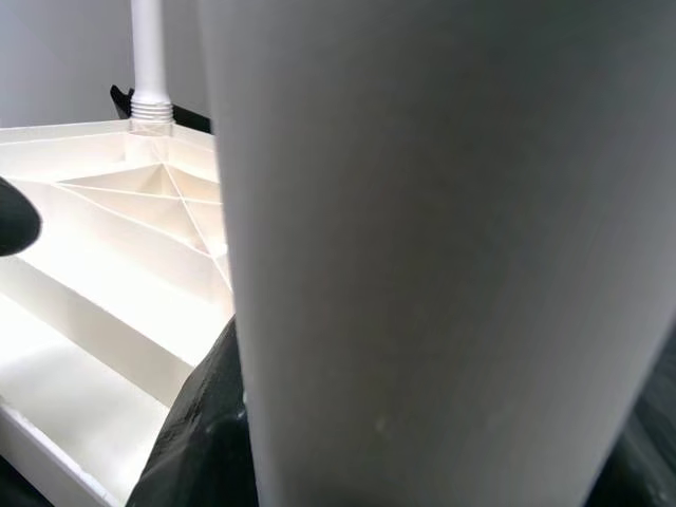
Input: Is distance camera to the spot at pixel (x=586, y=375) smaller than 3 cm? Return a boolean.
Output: false
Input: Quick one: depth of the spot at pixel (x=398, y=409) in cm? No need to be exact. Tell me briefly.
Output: From the viewpoint of this photo, the spot at pixel (x=398, y=409) is 6 cm away.
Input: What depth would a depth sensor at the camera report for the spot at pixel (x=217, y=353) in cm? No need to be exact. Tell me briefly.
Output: The range from the camera to the spot at pixel (x=217, y=353) is 7 cm.
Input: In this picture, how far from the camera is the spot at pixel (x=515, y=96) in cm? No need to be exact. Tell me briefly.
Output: Relative to the camera, the spot at pixel (x=515, y=96) sits at a depth of 4 cm.
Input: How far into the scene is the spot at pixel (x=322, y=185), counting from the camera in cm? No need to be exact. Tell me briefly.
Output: Seen from the camera, the spot at pixel (x=322, y=185) lies at a depth of 5 cm.
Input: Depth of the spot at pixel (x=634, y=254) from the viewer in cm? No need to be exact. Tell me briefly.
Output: In camera coordinates, the spot at pixel (x=634, y=254) has a depth of 5 cm.
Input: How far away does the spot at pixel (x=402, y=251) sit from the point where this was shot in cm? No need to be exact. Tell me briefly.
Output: From the lens, the spot at pixel (x=402, y=251) is about 5 cm away.
